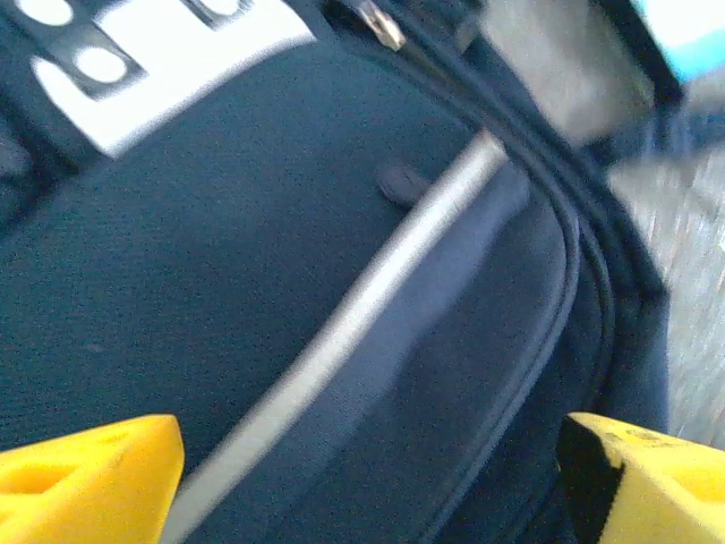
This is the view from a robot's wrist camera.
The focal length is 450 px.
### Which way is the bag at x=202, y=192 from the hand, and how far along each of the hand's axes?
Left by 6 cm; up by 3 cm; forward by 8 cm

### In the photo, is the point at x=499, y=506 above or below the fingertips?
Below

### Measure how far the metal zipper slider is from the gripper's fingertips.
Around 18 cm

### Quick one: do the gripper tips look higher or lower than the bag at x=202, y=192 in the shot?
Lower

